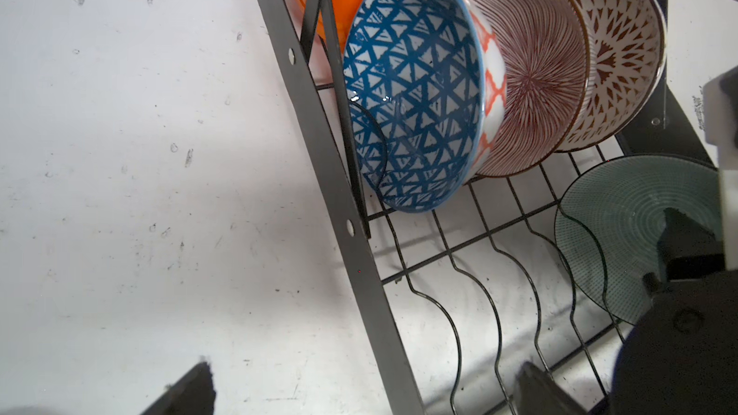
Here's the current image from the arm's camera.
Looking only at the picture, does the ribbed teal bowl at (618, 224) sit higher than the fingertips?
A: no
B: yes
B
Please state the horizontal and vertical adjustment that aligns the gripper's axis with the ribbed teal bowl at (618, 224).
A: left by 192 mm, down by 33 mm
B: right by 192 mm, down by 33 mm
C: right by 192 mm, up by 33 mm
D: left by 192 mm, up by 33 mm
B
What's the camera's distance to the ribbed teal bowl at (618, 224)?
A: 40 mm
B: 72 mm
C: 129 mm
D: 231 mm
D
